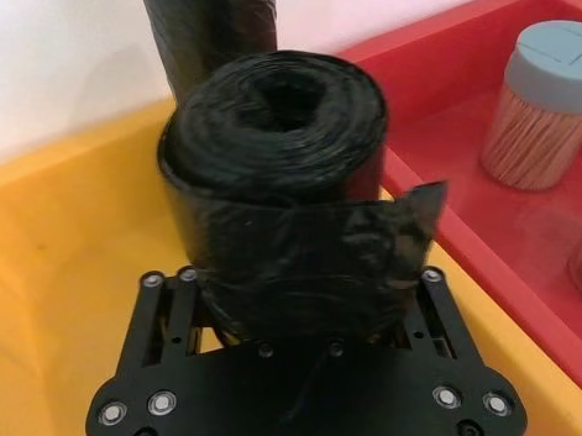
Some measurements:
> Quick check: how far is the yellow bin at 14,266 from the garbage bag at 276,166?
21.9 centimetres
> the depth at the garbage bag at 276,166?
8.9 centimetres
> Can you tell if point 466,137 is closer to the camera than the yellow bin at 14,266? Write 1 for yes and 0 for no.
0
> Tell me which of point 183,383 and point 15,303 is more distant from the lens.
point 15,303
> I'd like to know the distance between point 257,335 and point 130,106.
17.5 centimetres
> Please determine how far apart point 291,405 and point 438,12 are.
27.4 centimetres
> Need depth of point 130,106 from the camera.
25.0 centimetres
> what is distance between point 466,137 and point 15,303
28.5 centimetres
